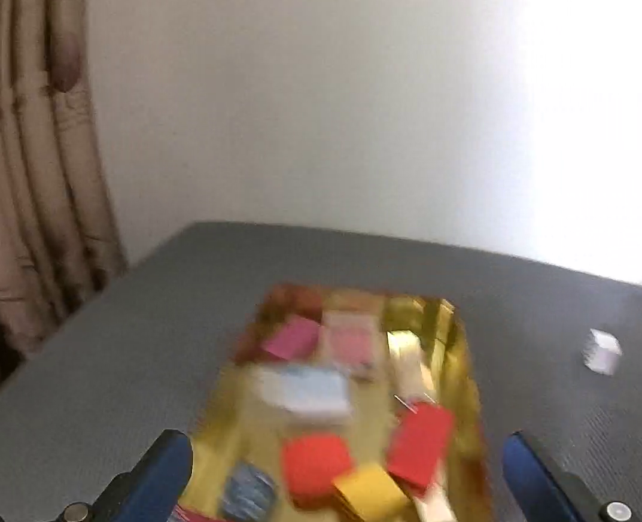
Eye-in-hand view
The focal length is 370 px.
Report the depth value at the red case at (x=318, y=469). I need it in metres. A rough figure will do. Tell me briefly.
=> Approximately 0.22 metres.
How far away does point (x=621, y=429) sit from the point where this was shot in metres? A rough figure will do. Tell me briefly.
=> Depth: 0.24 metres.
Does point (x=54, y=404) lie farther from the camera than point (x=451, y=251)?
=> No
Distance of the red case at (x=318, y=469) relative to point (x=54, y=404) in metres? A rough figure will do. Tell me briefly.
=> About 0.29 metres apart.
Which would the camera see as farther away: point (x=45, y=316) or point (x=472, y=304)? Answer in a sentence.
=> Point (x=45, y=316) sits farther back.
